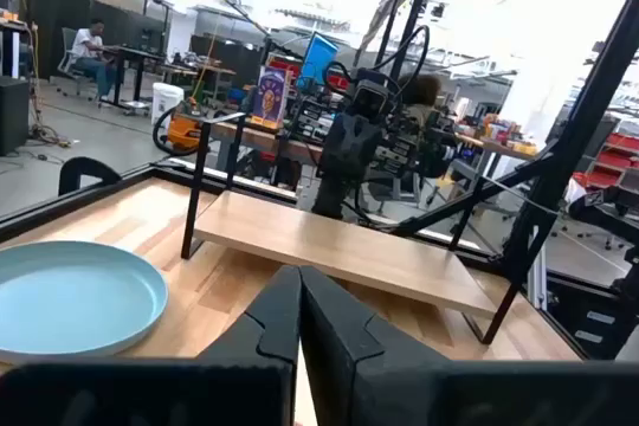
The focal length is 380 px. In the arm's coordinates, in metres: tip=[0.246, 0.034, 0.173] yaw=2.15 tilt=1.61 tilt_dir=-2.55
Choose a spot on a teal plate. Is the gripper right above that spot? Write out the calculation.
Teal plate: at (52, 295)
Where the gripper would land: below the picture
Gap right in the picture: about -0.190 m
Gap up in the picture: about 0.237 m
Picture right, in the arm's axes = (cos(yaw), sin(yaw)) = (cos(2.15), sin(2.15)) = (-0.547, 0.837)
Picture up, in the arm's axes = (-sin(yaw), cos(yaw)) = (-0.837, -0.547)
Move = gap right * picture right + gap up * picture up = -0.190 * (-0.547, 0.837) + 0.237 * (-0.837, -0.547) = (-0.094, -0.289) m
New position = tip + move = (0.246, 0.034) + (-0.094, -0.289) = (0.152, -0.255) m
Distance to move = sqrt((-0.094)^2 + (-0.289)^2) = 0.304 m
Lined up (within 0.02 m)? 0.304 >= 0.02, so no
